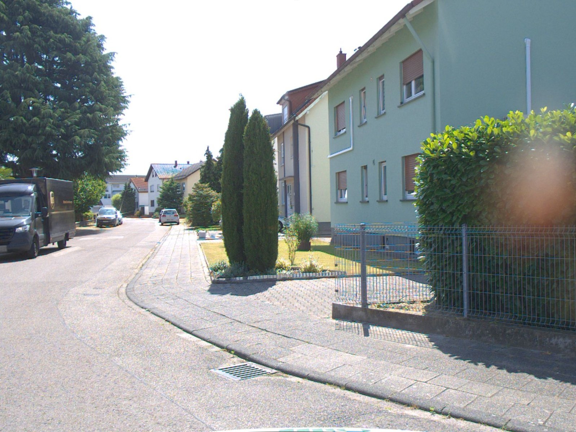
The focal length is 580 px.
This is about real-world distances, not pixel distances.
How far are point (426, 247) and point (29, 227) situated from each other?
16550mm

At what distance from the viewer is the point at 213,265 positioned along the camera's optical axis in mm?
15660

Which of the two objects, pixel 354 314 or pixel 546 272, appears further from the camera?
pixel 354 314

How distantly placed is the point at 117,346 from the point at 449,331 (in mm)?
3973

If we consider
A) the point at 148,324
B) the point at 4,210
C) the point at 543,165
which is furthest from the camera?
the point at 4,210

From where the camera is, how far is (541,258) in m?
6.32

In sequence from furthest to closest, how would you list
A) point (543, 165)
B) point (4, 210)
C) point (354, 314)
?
point (4, 210) → point (354, 314) → point (543, 165)

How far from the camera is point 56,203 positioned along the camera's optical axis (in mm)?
22877

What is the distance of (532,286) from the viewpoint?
21.4 feet

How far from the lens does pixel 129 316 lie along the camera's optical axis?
916cm

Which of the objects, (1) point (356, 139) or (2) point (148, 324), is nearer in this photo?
(2) point (148, 324)

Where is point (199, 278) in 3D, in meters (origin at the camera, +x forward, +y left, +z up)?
(12.99, 1.97, -1.34)

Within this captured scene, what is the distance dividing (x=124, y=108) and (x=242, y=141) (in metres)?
37.0

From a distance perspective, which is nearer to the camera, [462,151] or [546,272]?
[546,272]

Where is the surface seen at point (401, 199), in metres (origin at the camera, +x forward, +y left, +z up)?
(17.83, -3.51, 0.49)

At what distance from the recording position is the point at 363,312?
780cm

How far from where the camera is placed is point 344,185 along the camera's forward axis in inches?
971

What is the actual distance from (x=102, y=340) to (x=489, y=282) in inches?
192

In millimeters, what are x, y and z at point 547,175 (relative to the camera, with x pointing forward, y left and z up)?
(6225, -2790, 419)

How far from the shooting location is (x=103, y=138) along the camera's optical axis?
4398cm

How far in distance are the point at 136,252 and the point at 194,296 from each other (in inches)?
507

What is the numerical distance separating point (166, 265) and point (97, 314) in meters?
7.75

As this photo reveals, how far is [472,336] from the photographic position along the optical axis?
6.67 m
